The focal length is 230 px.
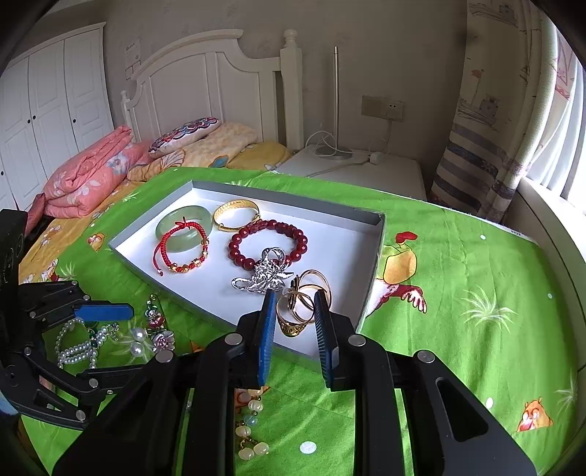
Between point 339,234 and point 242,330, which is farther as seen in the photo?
point 339,234

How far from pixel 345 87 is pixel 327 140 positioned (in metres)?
0.257

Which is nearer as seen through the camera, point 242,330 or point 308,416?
point 242,330

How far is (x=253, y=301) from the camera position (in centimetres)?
19.1

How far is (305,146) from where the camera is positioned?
0.979 meters

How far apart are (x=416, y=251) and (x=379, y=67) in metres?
0.848

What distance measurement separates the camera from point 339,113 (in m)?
0.852

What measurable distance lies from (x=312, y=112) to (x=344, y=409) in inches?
41.06

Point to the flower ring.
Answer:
(311, 289)

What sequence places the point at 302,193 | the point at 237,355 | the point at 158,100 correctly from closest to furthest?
1. the point at 237,355
2. the point at 302,193
3. the point at 158,100

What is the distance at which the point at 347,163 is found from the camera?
0.782m

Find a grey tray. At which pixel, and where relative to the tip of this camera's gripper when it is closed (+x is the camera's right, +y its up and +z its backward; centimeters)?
(379, 234), offset (8.5, 4.4, -8.9)

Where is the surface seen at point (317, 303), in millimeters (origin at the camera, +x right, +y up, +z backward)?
(12, -31, -111)

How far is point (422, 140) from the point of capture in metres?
0.770

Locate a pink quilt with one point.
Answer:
(88, 172)

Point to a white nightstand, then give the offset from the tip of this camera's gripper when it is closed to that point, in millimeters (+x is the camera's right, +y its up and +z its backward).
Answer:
(390, 177), offset (326, 256, -567)

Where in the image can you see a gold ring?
[291, 324]

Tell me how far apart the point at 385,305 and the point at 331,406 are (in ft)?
0.321

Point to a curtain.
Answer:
(491, 147)

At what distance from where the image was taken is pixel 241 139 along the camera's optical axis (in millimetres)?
935

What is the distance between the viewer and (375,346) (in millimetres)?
74

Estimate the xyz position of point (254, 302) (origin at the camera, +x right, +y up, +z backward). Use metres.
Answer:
(-0.035, -0.053, -0.190)

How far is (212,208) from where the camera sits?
30.5 cm
